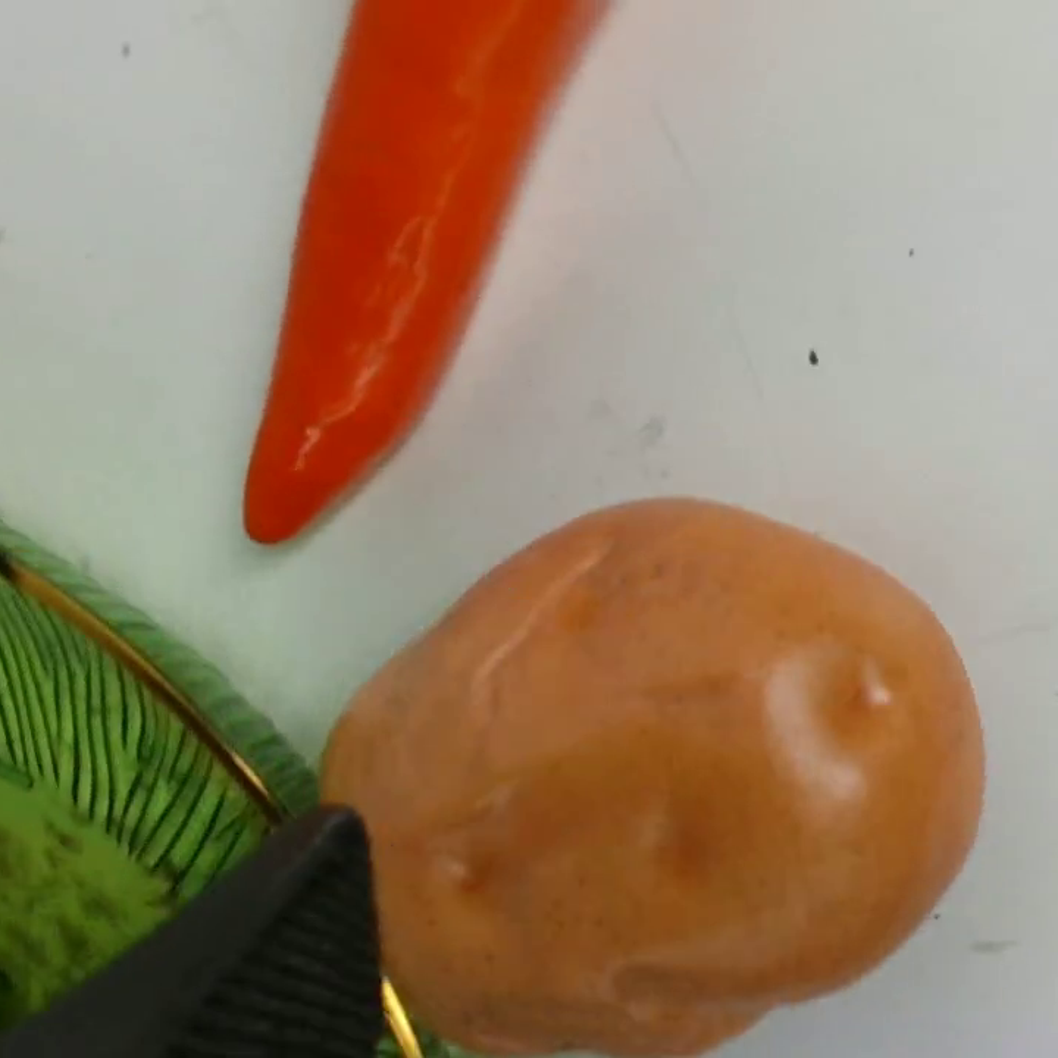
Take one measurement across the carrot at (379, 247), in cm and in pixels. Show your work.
Physical size: about 2.6 cm
Endpoints: (302, 213), (479, 291)
Size in pixels = sqrt((479 - 302)^2 + (291 - 213)^2) = 193 px
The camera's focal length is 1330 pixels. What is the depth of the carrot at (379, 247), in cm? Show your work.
Distance = focal length * physical size / size in pixels = 1330 * 2.6 / 193 = 17.9 cm
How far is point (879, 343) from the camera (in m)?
0.183
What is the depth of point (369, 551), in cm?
21.5
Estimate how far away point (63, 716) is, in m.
0.237
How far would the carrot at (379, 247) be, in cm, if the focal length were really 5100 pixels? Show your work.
Distance = focal length * physical size / size in pixels = 5100 * 2.6 / 193 = 68.7 cm
